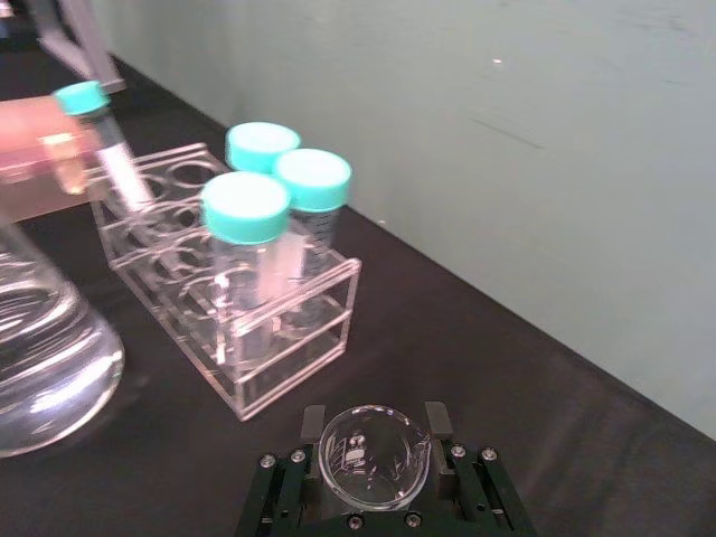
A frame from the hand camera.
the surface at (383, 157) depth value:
32.7 inches
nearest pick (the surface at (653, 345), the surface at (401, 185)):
the surface at (653, 345)
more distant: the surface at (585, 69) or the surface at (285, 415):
the surface at (585, 69)
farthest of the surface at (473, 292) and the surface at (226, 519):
the surface at (473, 292)
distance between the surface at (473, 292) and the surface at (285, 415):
6.8 inches
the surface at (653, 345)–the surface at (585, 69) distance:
16.1 inches
